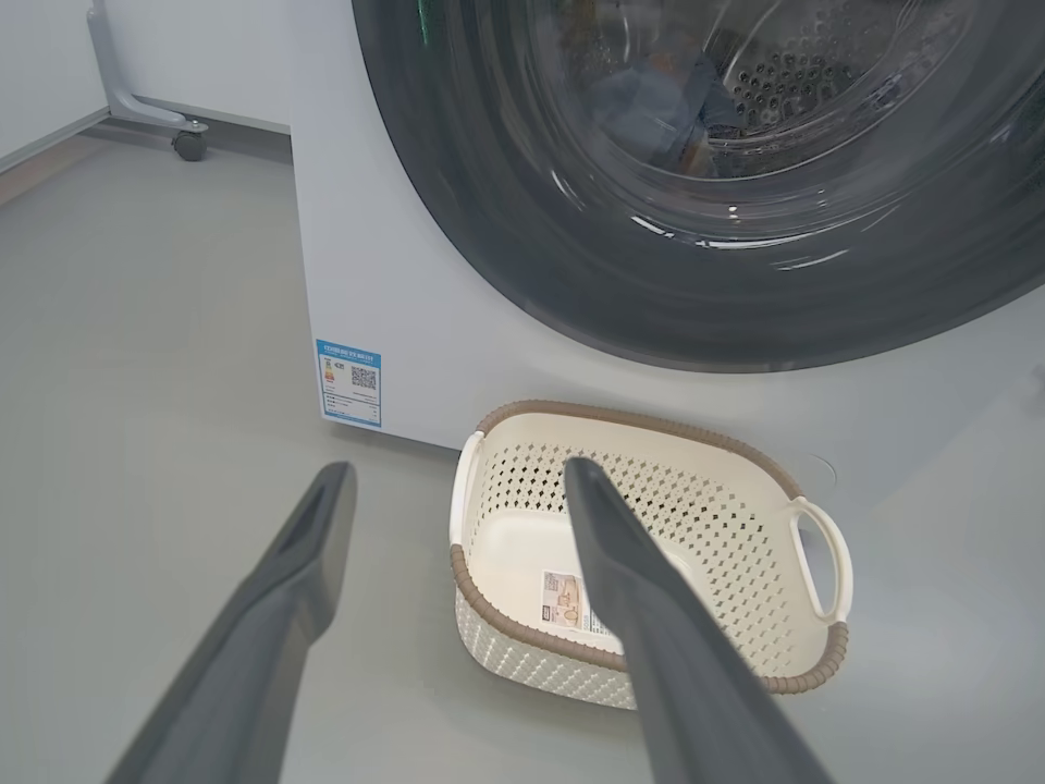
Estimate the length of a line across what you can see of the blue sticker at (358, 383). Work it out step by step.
Real size ~ 6.1 cm
Edges: (320, 384), (380, 383)
Apparent size = sqrt((380 - 320)**2 + (384 - 383)**2) = 60 px
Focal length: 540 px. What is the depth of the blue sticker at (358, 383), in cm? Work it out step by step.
Depth = focal length * real size / apparent size = 540 * 6.1 / 60 = 54.9 cm
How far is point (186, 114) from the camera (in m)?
0.94
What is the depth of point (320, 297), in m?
0.46
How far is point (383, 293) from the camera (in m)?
0.46
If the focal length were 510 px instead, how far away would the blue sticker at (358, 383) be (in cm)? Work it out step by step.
Depth = focal length * real size / apparent size = 510 * 6.1 / 60 = 51.9 cm
